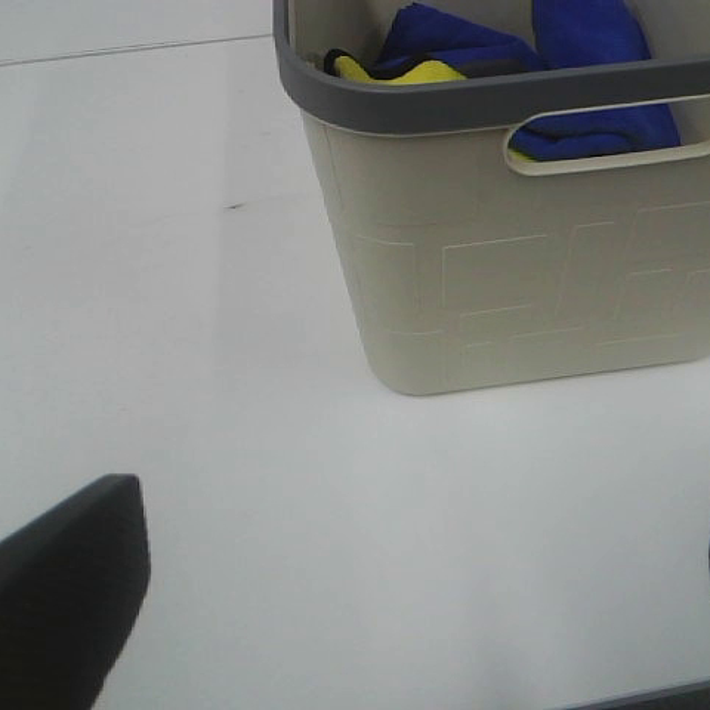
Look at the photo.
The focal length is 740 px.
Lining my fingers up with the beige basket at pixel x=573, y=281 takes a sideways move of 0.08 metres to the right.
Depth-wise, along the approach, the beige basket at pixel x=573, y=281 lies in front of the fingers by 0.24 metres.
